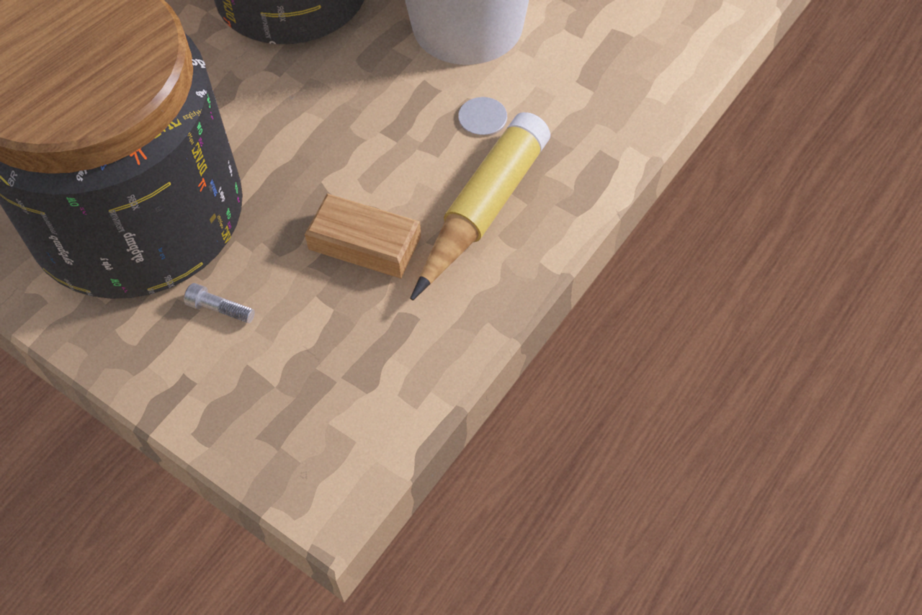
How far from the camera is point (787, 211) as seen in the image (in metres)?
1.310

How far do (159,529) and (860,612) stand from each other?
27.14 inches

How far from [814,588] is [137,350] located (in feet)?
2.753

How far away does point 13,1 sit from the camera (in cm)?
39.9

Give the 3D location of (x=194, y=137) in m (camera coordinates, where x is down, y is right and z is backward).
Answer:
(-0.060, -0.094, -0.397)

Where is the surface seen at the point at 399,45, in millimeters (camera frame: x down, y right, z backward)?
(-120, -28, -512)

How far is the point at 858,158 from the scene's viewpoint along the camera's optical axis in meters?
1.348

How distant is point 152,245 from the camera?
0.415 meters

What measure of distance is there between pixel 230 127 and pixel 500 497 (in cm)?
71.6

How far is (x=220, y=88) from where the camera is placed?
50.0cm

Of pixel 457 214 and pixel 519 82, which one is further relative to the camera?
pixel 519 82

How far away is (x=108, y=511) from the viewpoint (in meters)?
1.137

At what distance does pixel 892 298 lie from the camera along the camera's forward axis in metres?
1.247

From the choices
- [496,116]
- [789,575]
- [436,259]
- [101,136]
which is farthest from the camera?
[789,575]

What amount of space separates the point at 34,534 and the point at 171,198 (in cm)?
83.6

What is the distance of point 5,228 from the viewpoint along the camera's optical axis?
0.464 m

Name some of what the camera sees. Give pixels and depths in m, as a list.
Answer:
- coin [482, 117]: 0.487 m
- marker [485, 194]: 0.447 m
